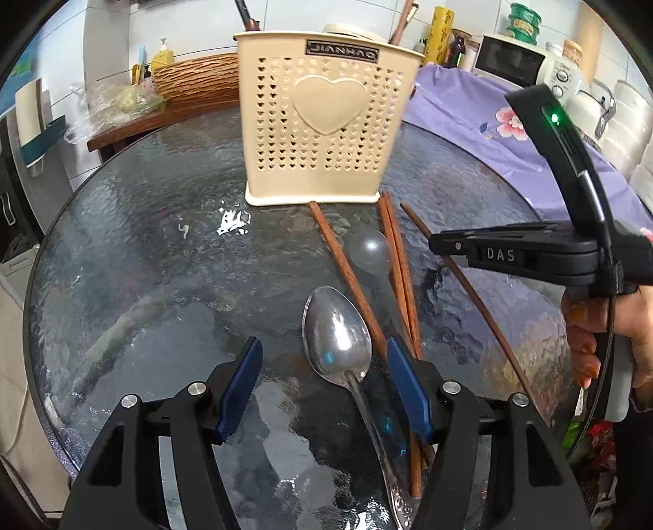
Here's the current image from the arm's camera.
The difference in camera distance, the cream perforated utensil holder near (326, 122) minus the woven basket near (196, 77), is -11.0 inches.
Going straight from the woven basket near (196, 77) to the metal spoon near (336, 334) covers 28.9 inches.
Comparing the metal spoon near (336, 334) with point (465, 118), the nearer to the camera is the metal spoon near (336, 334).
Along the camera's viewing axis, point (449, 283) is 7.4 inches out.
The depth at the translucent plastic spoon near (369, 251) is 7.0 inches.
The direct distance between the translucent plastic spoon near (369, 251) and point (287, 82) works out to 5.4 inches.
